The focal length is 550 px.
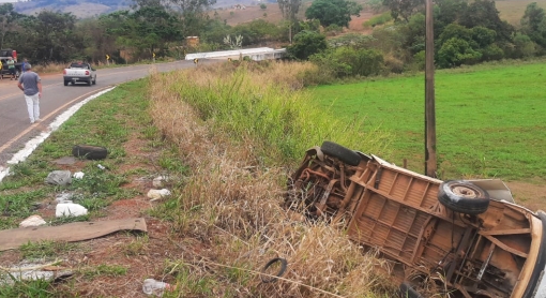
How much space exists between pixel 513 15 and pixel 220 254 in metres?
78.5

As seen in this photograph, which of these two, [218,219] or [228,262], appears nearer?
[228,262]

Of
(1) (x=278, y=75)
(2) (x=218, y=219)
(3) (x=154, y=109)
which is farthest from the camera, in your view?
(1) (x=278, y=75)

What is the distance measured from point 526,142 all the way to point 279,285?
665 inches

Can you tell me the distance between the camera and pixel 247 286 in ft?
14.5

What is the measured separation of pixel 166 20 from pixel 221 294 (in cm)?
5692

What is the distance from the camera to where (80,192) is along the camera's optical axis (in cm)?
715

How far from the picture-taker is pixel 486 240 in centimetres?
614

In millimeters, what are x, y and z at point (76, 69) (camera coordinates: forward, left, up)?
(29100, 10605, 4305)

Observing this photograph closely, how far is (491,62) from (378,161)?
48879mm

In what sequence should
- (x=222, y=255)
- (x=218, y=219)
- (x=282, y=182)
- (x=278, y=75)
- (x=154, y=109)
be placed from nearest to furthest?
1. (x=222, y=255)
2. (x=218, y=219)
3. (x=282, y=182)
4. (x=154, y=109)
5. (x=278, y=75)

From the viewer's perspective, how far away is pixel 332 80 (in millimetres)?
41689

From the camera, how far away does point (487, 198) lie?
6.07m

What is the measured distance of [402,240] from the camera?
23.3 ft

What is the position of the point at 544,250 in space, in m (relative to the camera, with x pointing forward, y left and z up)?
(5.36, -2.62, -0.97)

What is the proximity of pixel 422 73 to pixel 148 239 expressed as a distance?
44.9 metres

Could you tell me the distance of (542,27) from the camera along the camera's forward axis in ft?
185

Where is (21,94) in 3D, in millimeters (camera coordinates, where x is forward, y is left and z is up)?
(22137, 10308, 2220)

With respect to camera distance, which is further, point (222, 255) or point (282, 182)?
point (282, 182)

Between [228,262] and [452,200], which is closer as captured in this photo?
[228,262]

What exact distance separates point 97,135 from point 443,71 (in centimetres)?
4226

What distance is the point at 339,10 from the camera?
248 feet

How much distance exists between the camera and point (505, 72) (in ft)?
148
